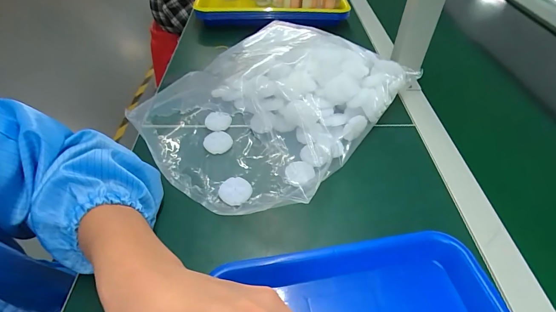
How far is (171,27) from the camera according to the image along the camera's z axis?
1.10 m

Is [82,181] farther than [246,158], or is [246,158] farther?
[246,158]

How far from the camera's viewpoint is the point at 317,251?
277 mm

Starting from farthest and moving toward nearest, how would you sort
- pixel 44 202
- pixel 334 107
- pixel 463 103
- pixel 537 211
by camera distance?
pixel 537 211 > pixel 463 103 > pixel 334 107 > pixel 44 202

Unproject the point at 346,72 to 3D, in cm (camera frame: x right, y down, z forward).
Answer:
(9.2, -11.2, 41.5)

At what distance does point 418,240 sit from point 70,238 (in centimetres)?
30.4

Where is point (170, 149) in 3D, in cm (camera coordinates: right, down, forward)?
(-14.1, -0.9, 40.6)

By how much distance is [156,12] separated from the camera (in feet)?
3.66

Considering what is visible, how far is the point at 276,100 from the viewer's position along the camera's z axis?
1.512 ft

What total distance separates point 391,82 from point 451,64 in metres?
0.12

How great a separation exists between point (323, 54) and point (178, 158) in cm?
23.7

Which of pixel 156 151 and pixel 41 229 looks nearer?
pixel 41 229

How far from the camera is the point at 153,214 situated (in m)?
0.31

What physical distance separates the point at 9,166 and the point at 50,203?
0.196ft

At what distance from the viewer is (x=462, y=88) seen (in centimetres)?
50.6

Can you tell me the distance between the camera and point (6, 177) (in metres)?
0.27

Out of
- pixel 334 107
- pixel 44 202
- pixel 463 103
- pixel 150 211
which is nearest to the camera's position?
pixel 44 202

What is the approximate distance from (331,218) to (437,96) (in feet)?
0.97

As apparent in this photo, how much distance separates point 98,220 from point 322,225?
0.23m

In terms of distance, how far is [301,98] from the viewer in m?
0.42

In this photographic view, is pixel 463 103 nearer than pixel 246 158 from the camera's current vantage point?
No

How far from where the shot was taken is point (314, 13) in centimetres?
62.9

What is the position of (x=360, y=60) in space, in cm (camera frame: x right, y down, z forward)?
(11.3, -13.1, 42.5)
